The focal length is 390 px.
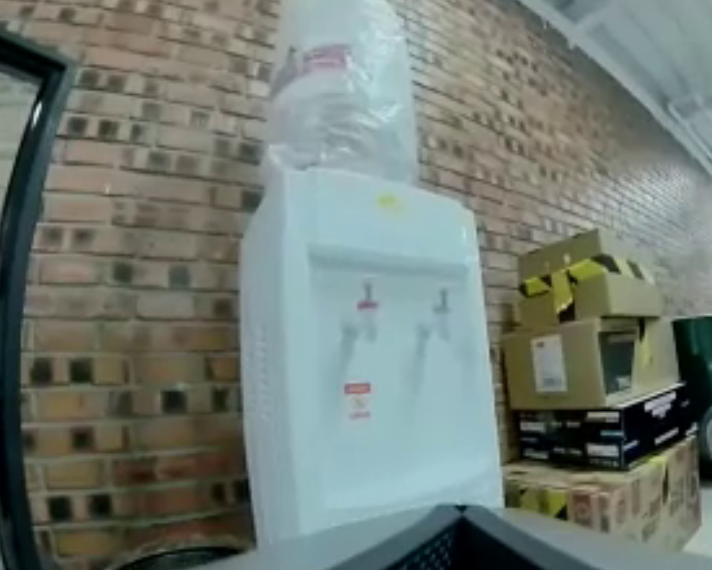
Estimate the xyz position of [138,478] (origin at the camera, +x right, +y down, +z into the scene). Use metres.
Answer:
(-0.410, 0.337, 0.651)

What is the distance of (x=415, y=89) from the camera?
1.209 meters

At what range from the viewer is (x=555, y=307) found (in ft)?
3.072

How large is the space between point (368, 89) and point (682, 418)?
47.68 inches

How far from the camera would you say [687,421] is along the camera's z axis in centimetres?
86.8

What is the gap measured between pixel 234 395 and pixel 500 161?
3.801 feet

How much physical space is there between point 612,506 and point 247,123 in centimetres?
116.3

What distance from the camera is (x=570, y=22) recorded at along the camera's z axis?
7.055ft

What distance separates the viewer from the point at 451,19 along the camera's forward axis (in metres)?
1.422

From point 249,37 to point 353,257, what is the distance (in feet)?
2.780

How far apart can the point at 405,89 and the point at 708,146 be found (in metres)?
4.739

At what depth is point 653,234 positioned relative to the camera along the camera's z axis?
76.42 inches

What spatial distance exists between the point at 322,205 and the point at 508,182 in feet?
3.497

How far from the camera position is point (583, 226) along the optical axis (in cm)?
151.7

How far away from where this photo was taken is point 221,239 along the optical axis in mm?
832

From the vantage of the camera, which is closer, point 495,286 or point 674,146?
point 495,286

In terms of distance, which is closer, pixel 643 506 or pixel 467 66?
pixel 643 506

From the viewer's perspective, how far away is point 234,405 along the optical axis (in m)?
0.758

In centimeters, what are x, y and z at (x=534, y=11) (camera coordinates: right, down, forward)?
(93.6, -161.3, 185.6)

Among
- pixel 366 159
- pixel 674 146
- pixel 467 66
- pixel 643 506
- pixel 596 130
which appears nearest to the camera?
pixel 366 159

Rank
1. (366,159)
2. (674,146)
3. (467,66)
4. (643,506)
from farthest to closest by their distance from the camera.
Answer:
(674,146), (467,66), (643,506), (366,159)

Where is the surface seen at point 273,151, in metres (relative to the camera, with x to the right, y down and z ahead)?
(-0.118, -0.184, 0.544)
